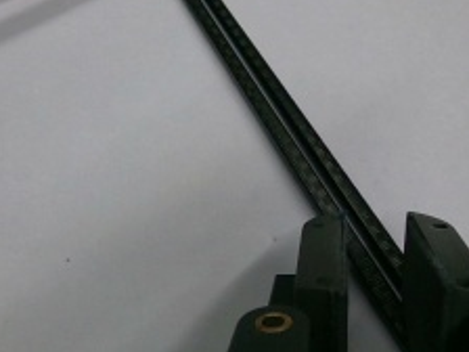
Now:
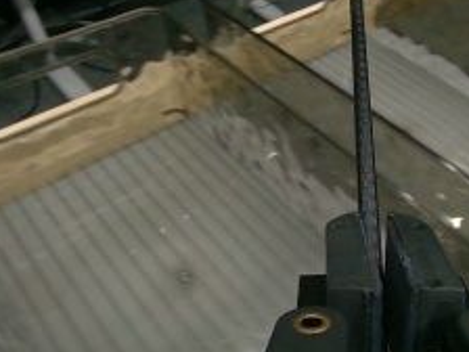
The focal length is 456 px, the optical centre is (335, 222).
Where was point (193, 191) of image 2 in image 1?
out of view
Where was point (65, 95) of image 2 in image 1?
out of view
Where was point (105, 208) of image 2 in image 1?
out of view
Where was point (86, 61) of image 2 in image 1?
out of view
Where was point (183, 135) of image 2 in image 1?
out of view
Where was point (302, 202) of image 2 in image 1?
out of view
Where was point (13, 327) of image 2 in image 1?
out of view
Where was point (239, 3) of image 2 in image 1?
out of view
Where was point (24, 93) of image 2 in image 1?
out of view
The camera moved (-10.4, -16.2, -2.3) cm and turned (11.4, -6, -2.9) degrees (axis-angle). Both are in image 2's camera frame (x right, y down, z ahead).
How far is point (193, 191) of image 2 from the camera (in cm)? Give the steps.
Same point in image 1: out of view, so can't triangulate
Depth by eye ≈ 28.1 cm
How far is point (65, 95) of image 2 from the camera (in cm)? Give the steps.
Same point in image 1: out of view, so can't triangulate
Depth by eye ≈ 26.7 cm
